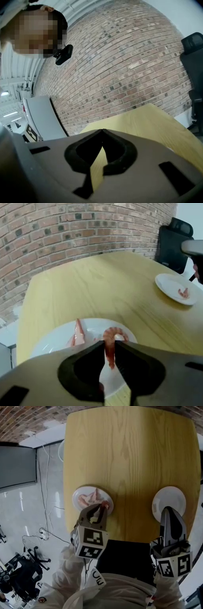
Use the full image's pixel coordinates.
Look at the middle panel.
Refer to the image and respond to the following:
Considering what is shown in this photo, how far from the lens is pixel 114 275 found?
0.871 ft

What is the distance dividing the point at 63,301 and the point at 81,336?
11.5cm

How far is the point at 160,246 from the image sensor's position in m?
0.686

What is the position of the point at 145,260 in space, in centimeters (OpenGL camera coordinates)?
(23.1, 23.7, -35.9)

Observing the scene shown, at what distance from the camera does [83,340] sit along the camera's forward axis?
13.0cm

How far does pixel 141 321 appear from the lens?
0.150m

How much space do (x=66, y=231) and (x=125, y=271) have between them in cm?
47.8

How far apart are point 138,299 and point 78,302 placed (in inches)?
5.82

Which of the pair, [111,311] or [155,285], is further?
[155,285]

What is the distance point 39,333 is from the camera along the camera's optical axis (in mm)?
148

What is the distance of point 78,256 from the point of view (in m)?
0.547

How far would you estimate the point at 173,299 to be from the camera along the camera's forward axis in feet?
0.528

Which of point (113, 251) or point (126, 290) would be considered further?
point (113, 251)

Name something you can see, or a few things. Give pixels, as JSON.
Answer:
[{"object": "brick wall", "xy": [58, 221]}]

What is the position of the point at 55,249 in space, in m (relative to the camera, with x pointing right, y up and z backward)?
(-0.313, 0.361, -0.439)

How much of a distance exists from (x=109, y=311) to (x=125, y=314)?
0.036 m

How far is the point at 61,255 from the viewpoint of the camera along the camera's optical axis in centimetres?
48.8

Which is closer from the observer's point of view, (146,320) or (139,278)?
(146,320)
